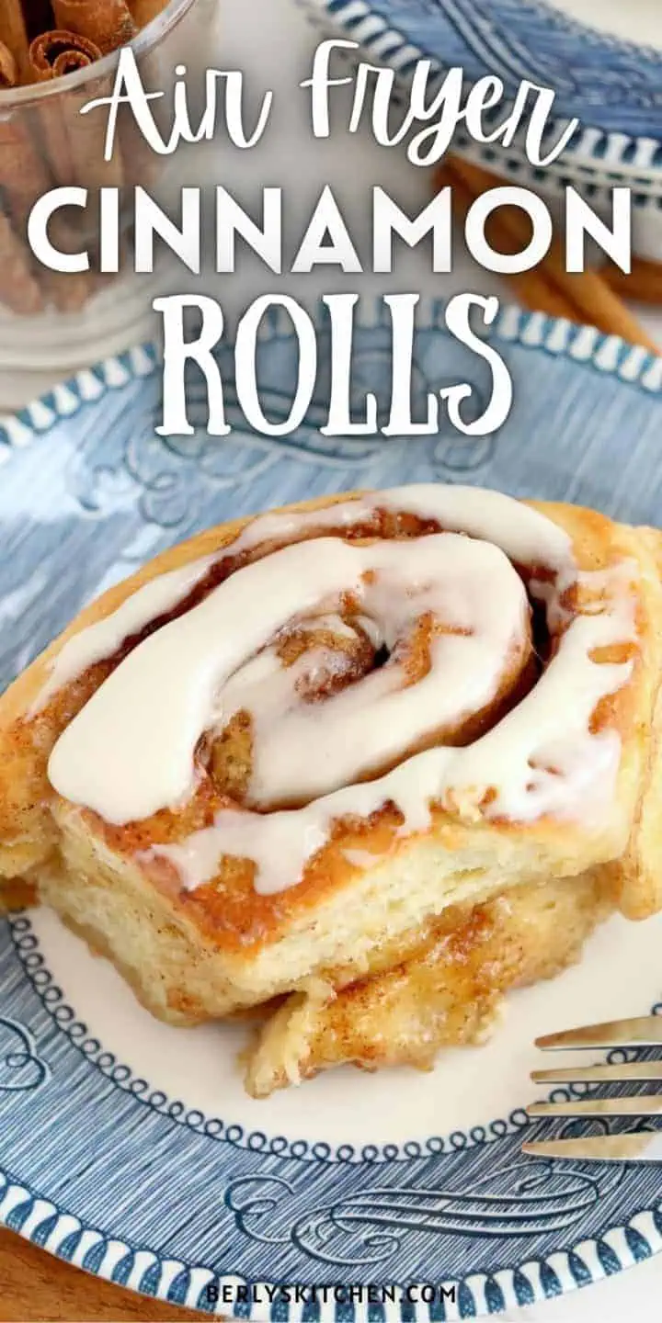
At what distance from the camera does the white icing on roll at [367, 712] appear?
That's 34.4 cm.
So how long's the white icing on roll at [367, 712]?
About 8.9 cm, I think.
